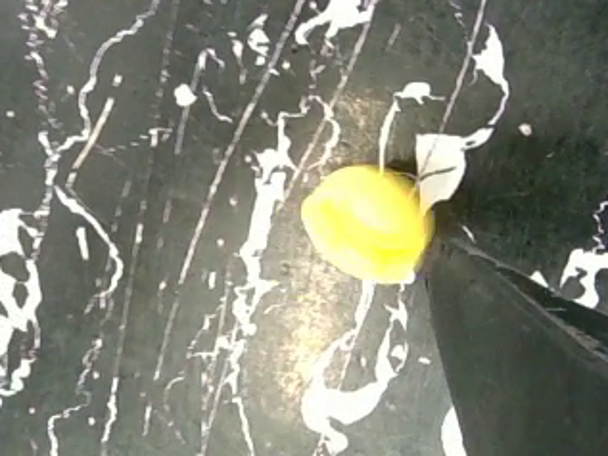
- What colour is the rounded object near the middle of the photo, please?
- Bright yellow.
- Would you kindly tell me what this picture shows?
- It shows a yellow, lemon-like object on a black and white marbled surface, with a dark gripper finger beside it.
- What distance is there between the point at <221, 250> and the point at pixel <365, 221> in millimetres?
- Roughly 58 mm in a straight line.
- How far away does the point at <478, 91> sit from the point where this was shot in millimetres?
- Depth: 190 mm.
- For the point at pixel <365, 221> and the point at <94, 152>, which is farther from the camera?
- Farther: the point at <94, 152>
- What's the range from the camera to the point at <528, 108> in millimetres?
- Somewhere near 186 mm.
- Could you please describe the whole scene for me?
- A rounded yellow object that looks like a lemon rests on a dark, marble-like surface with white veins. A dark gripper finger reaches in from the lower right, close to the yellow object. A soft patch of light is reflected on the surface.
